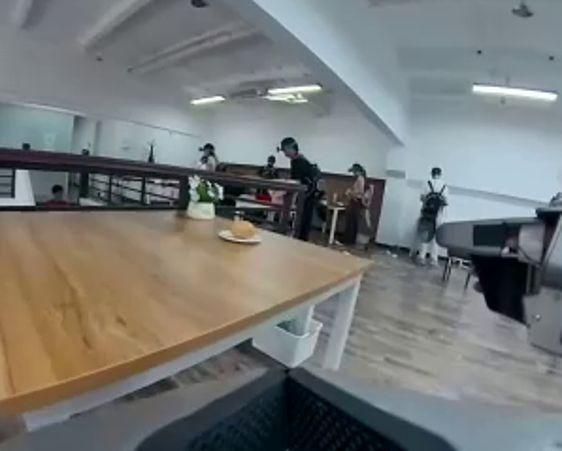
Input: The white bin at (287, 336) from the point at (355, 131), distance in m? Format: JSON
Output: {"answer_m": 5.03}
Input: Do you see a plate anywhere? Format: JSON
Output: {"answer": true}
